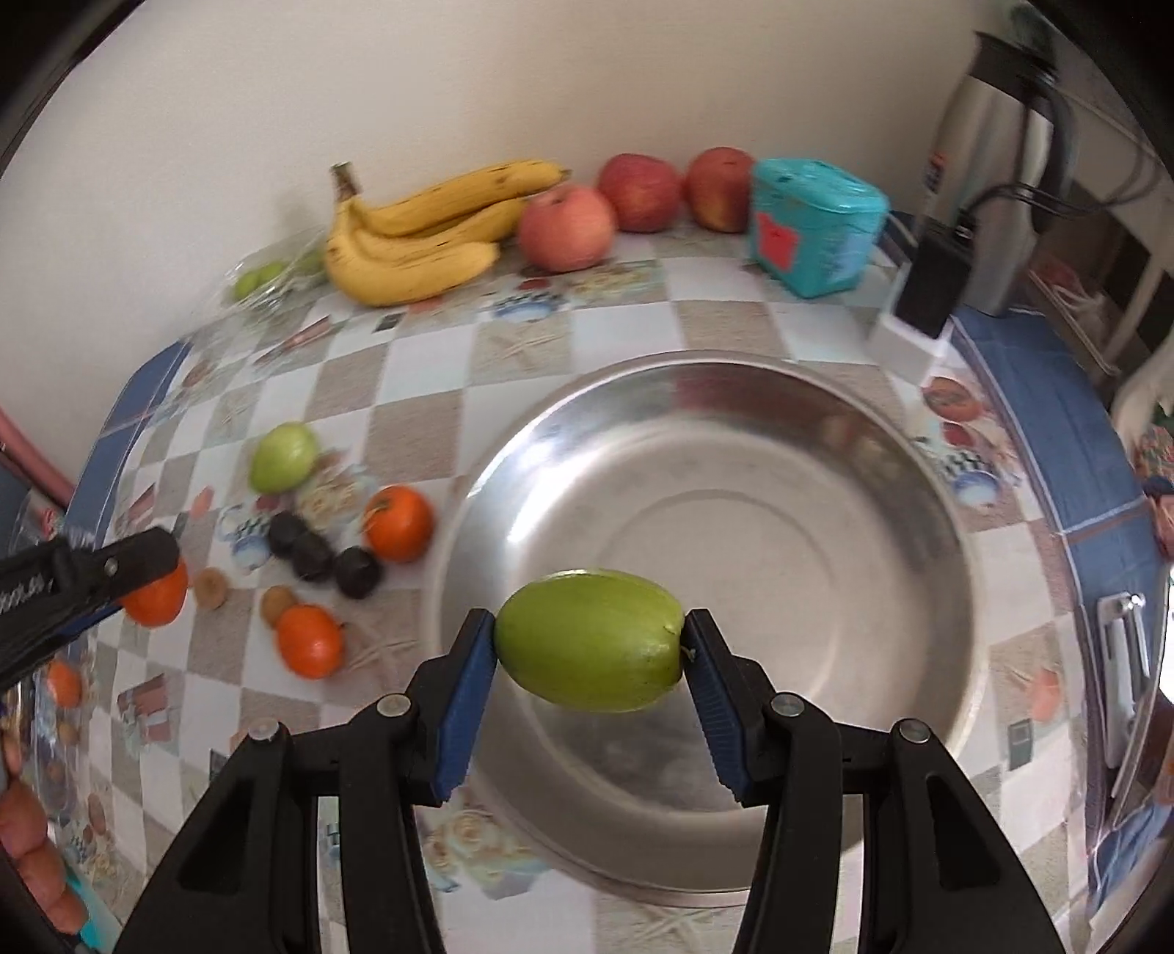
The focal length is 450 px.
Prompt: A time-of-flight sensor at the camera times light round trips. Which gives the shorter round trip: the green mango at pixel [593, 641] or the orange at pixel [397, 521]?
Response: the green mango

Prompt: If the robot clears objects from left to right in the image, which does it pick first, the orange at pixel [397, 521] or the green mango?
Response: the orange

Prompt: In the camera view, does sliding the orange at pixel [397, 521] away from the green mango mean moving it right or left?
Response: left

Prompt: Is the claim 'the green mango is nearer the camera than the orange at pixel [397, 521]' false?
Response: no

